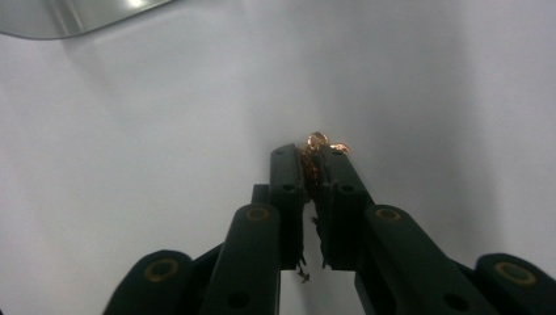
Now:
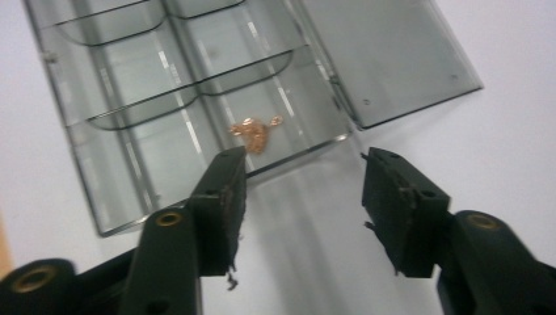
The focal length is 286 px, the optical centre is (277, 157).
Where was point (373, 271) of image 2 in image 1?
[417, 146]
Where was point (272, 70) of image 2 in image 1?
out of view
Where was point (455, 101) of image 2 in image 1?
out of view
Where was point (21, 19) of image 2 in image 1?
out of view
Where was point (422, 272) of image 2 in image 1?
on the gripper
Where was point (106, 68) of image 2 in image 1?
out of view
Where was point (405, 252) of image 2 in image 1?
on the gripper
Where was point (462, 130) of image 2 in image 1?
out of view
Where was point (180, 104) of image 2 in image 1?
out of view
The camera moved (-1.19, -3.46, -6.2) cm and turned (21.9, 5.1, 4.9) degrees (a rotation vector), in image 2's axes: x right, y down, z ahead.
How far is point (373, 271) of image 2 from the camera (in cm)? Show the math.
Same point in image 1: (417, 146)
Lens distortion: small
With the camera's turn undone = (417, 146) rotated by (-21.9, -5.1, -4.9) degrees = (396, 246)
Parallax in y = 246 - 271 = -25 px
Pixels from centre = 246 - 157 = 89 px
Depth = (focal length · move down - pixels from centre · move ahead) / parallax = (286 · (-3.46) - 89 · (-6.2)) / (-25) = (-989.56 - (-551.8)) / (-25) = -437.76 / (-25) = 17.5 cm
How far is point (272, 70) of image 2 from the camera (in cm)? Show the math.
Same point in image 1: out of view, so can't triangulate
Depth by eye ≈ 17.9 cm
